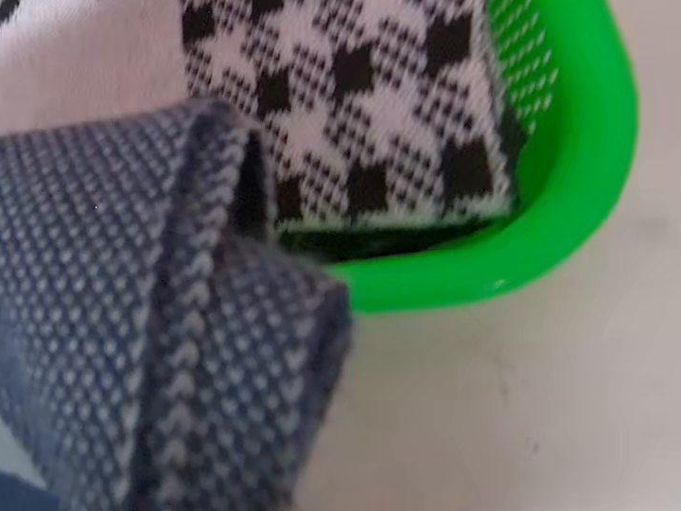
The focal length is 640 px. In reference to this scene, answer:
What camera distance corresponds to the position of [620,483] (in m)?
0.307

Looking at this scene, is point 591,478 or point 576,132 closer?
point 576,132

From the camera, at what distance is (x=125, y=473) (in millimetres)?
71

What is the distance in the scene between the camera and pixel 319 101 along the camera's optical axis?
268 millimetres

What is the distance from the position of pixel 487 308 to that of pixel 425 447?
6.4cm

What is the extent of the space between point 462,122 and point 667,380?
0.137 meters

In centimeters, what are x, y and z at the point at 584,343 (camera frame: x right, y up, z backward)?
(9.6, -3.1, -31.8)

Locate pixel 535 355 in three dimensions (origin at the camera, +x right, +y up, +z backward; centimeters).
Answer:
(7.8, -3.7, -32.0)

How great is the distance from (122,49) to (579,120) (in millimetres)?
203

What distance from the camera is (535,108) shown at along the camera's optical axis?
26.2 centimetres

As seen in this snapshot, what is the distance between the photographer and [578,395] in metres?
0.315

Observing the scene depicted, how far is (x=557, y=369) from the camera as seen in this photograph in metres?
0.318

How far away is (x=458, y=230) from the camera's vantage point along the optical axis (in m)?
0.262

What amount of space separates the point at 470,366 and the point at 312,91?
0.138 m

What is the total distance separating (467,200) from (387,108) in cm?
4.3

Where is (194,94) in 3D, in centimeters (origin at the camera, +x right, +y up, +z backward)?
(-6.9, 7.1, -29.1)

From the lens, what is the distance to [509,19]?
267 mm

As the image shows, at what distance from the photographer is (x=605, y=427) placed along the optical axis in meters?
0.311

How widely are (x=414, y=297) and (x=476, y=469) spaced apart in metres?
0.109
